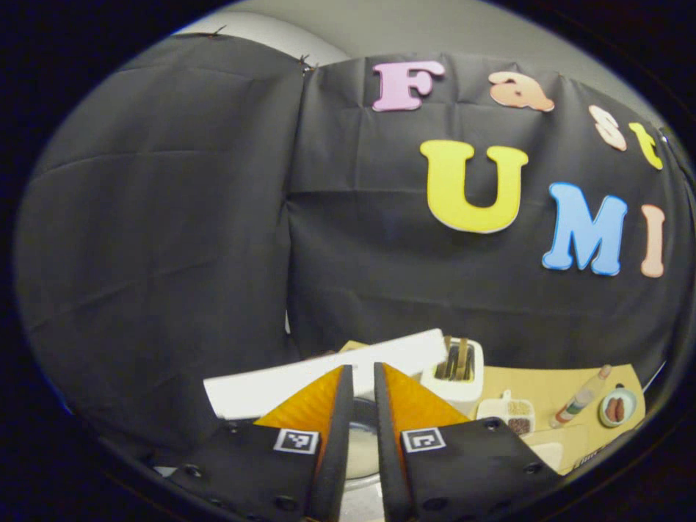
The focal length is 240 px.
Q1. Need depth of the spot at pixel [176, 276] from the camera. Answer in millimeters.
A1. 582 millimeters

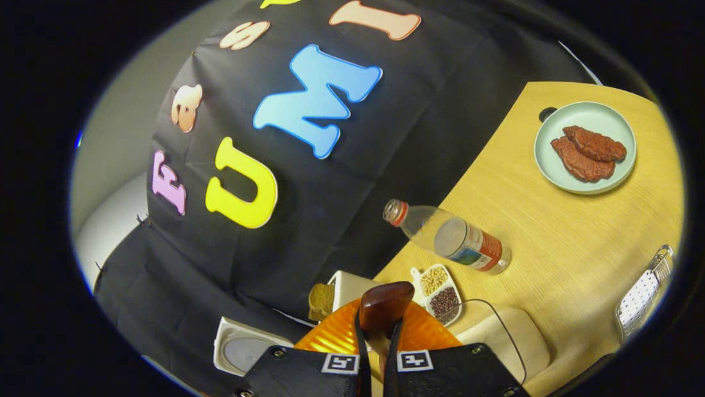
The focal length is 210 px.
Q2. Need depth of the spot at pixel [391, 238] from the camera. Answer in millimeters.
A2. 675 millimeters

